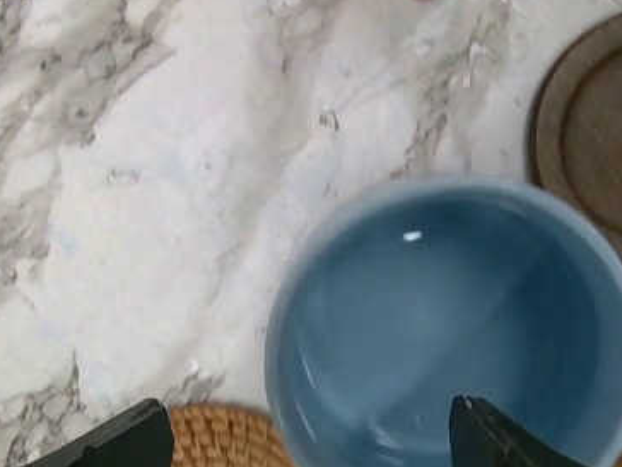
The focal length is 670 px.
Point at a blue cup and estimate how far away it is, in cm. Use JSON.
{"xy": [440, 289], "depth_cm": 23.7}
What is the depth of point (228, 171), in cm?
24.5
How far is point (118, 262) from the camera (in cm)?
25.2
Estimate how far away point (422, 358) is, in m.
0.242
